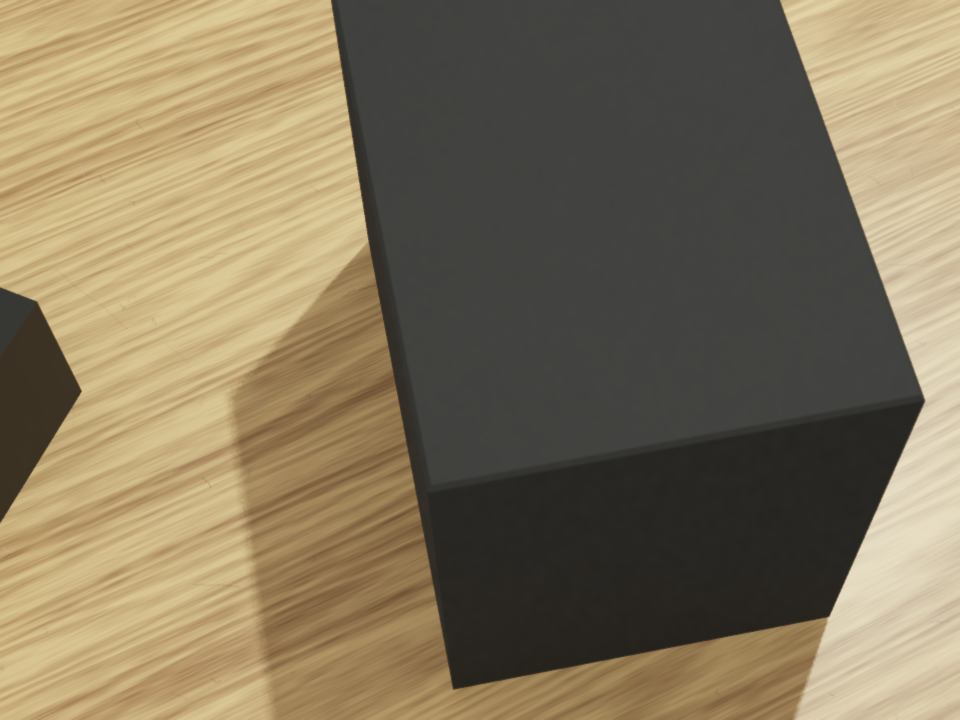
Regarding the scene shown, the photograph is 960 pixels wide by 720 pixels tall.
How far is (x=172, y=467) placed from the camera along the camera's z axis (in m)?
0.37

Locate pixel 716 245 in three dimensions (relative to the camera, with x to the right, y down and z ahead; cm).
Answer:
(3.9, -1.9, 27.6)

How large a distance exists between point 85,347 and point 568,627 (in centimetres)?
13.6

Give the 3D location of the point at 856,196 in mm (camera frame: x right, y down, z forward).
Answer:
(90, -39, 398)

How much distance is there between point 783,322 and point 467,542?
0.06 meters

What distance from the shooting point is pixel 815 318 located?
26.9 centimetres

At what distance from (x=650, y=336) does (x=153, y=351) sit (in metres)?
0.15

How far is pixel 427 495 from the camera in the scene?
0.845ft

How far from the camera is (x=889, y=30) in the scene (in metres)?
0.42

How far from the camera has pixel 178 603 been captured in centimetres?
35.3

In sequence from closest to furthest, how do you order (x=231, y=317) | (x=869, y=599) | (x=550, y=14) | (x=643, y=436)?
(x=643, y=436) < (x=550, y=14) < (x=869, y=599) < (x=231, y=317)

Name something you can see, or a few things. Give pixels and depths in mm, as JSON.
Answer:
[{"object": "box", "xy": [620, 321], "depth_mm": 269}]

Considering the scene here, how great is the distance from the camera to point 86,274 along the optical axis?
0.39m

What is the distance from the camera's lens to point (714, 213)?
279 mm

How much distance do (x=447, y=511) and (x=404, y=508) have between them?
0.325 feet

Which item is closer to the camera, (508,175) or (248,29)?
(508,175)

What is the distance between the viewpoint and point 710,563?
306mm
